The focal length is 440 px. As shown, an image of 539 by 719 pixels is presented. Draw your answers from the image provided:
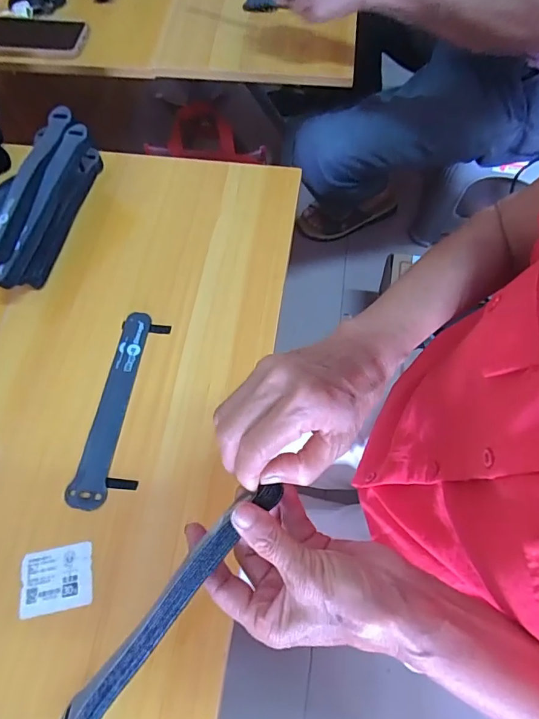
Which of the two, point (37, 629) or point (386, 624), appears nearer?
point (386, 624)

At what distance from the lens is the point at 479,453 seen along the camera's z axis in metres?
0.286

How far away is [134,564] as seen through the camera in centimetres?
39.2

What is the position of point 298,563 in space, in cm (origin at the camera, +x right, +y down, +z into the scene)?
(1.7, 11.0, 24.1)

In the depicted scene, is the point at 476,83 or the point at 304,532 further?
the point at 476,83

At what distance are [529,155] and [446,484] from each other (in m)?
0.721

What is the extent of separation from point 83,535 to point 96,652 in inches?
3.58

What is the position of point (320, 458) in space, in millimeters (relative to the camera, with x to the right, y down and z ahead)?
(30, 56, 253)

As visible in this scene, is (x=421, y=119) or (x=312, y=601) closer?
(x=312, y=601)

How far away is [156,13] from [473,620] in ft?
3.275

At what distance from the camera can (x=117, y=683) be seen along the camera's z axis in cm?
26.5

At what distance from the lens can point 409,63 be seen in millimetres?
951

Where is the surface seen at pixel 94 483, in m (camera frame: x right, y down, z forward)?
(-0.160, 0.114, 0.420)

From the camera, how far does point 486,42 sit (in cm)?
53.5

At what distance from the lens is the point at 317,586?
23.5 centimetres

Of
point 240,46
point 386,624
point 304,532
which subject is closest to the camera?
point 386,624

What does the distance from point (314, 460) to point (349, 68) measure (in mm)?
627

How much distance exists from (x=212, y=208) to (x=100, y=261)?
149 mm

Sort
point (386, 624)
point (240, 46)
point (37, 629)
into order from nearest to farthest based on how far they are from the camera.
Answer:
1. point (386, 624)
2. point (37, 629)
3. point (240, 46)

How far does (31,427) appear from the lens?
43.4cm

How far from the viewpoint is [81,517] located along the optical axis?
40.9cm

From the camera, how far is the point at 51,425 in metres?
0.436

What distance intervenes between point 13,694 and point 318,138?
744 millimetres
